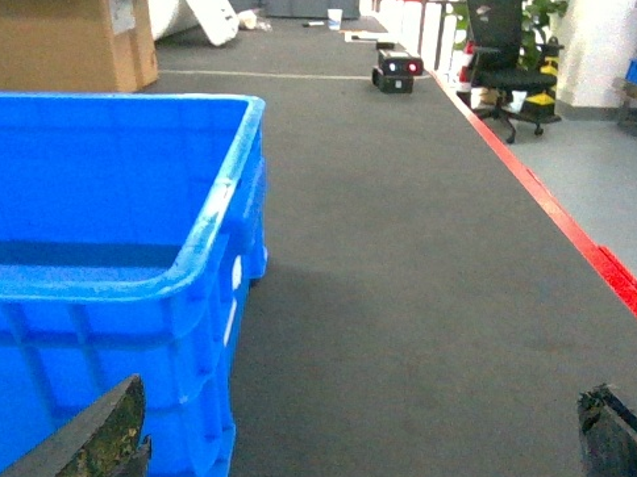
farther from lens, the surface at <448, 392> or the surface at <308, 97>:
the surface at <308, 97>
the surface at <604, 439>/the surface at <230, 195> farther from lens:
the surface at <230, 195>
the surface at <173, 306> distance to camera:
23.1 centimeters
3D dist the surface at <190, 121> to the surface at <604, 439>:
45.9 centimeters
